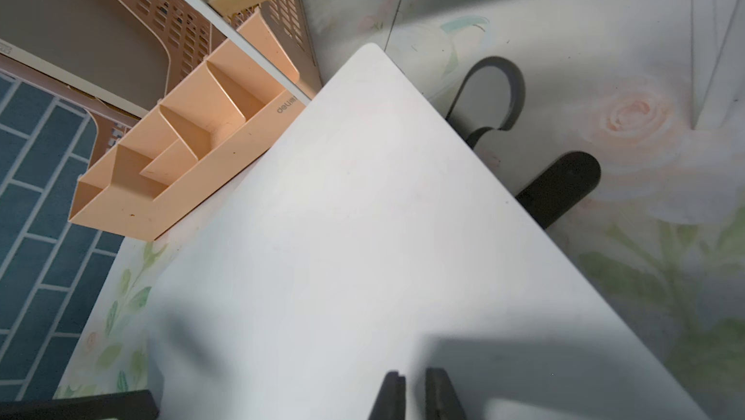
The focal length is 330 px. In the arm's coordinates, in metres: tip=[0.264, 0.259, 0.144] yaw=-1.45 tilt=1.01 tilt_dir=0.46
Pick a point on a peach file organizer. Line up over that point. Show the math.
Peach file organizer: at (224, 115)
Spot straight below the gripper: (424, 383)
Error right in the picture: about -0.315 m
Error up in the picture: about 0.274 m
Picture right, in the arm's axes = (cos(yaw), sin(yaw)) = (cos(-1.45), sin(-1.45)) = (0.121, -0.993)
Picture up, in the arm's axes = (-sin(yaw), cos(yaw)) = (0.993, 0.121)
Move = error right * picture right + error up * picture up = -0.315 * (0.121, -0.993) + 0.274 * (0.993, 0.121) = (0.234, 0.346) m
Goal = tip + move = (0.264, 0.259) + (0.234, 0.346) = (0.498, 0.605) m
Distance to move = sqrt(0.234^2 + 0.346^2) = 0.418 m
Lined up to begin with (within 0.02 m)? 0.418 >= 0.02, so no
